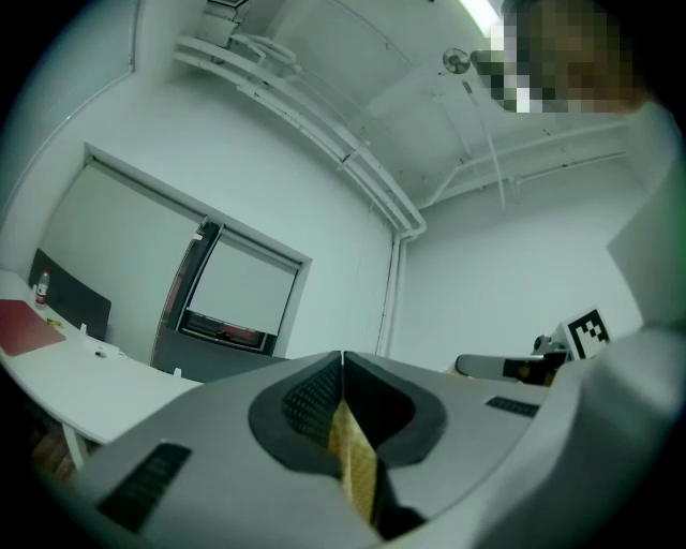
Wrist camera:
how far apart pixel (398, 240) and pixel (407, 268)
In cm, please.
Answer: 40 cm
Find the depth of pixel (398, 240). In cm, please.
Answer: 212 cm
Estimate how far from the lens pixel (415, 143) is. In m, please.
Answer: 1.62 m
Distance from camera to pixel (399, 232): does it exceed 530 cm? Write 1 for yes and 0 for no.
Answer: 0
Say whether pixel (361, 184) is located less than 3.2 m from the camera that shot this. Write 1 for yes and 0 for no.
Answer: 1
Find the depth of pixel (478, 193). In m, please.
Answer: 1.76 m
